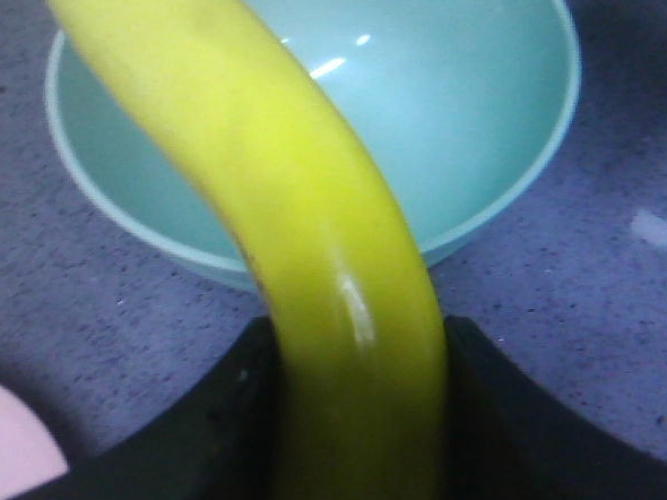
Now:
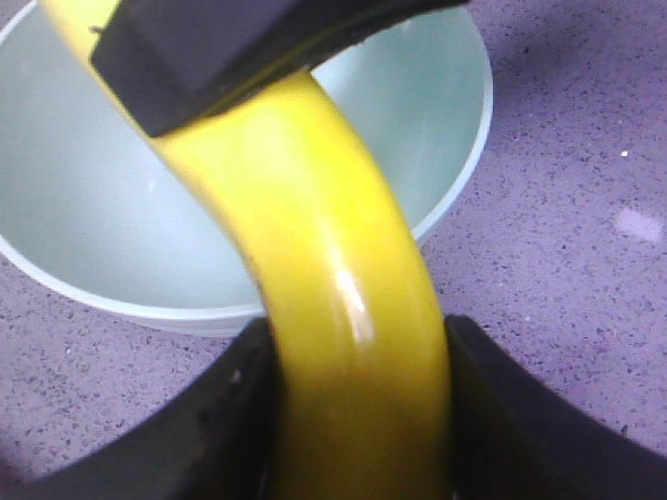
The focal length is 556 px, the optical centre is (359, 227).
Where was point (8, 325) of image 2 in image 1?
[63, 273]
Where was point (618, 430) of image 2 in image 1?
[653, 421]
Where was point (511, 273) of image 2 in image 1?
[559, 260]
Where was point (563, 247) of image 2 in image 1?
[613, 238]
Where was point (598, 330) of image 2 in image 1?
[641, 322]
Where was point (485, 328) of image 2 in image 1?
[528, 313]
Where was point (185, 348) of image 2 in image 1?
[235, 309]
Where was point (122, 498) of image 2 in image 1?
on the gripper
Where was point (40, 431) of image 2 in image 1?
[88, 379]
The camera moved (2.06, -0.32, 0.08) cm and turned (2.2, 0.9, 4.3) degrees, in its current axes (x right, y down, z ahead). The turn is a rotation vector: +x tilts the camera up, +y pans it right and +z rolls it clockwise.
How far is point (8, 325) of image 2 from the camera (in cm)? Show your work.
Same point in image 1: (63, 273)
Lens distortion: small
With the camera's turn undone = (63, 273) rotated by (-2.2, -0.9, -4.3) degrees = (55, 318)
Disparity in x = 55 - 8 = 47 px
Pixels from centre = 55 - 359 = -304 px
Depth = (focal length * move right - pixels from centre * move ahead) / disparity = (556 * 2.06 - (-304) * 0.08) / 47 = (1145.36 - (-24.32)) / 47 = 1169.68 / 47 = 24.9 cm
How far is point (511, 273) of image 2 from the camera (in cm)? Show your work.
Same point in image 1: (559, 260)
Lens distortion: small
With the camera's turn undone = (559, 260) rotated by (-2.2, -0.9, -4.3) degrees = (552, 266)
Disparity in x = 552 - 511 = 41 px
Pixels from centre = 552 - 359 = 193 px
Depth = (focal length * move right - pixels from centre * move ahead) / disparity = (556 * 2.06 - 193 * 0.08) / 41 = (1145.36 - 15.44) / 41 = 1129.92 / 41 = 27.6 cm
